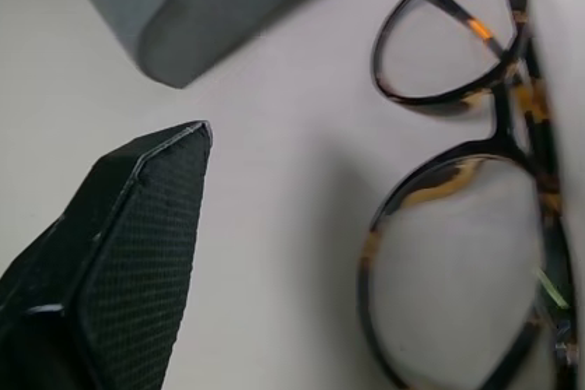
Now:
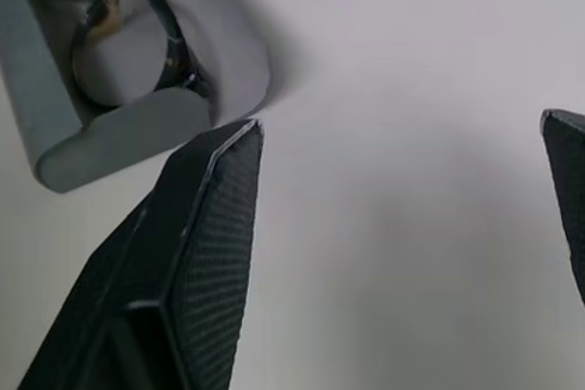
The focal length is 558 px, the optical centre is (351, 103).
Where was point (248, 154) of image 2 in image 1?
on the gripper
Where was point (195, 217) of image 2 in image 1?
on the gripper
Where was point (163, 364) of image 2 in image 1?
on the gripper
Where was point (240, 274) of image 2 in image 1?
on the gripper
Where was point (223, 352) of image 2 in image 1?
on the gripper
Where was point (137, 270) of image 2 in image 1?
on the gripper
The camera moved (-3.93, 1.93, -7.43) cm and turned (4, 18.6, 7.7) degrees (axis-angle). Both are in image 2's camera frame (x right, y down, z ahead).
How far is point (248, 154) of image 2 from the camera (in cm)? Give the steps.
Match in image 1: it moves with the camera, so can't triangulate
Depth by eye: about 9.2 cm
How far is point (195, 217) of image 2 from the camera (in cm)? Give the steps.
Match in image 1: it moves with the camera, so can't triangulate
Depth by eye: about 6.7 cm
